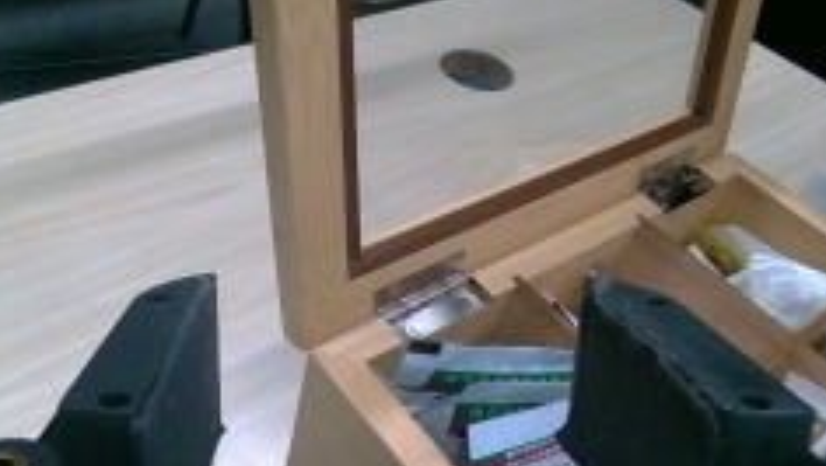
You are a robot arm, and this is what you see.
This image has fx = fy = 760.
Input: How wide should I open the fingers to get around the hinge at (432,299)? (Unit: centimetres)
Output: 1.9 centimeters
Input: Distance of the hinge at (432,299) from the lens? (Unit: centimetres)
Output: 24.7 centimeters
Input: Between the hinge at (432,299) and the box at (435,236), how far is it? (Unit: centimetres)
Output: 2.0 centimeters
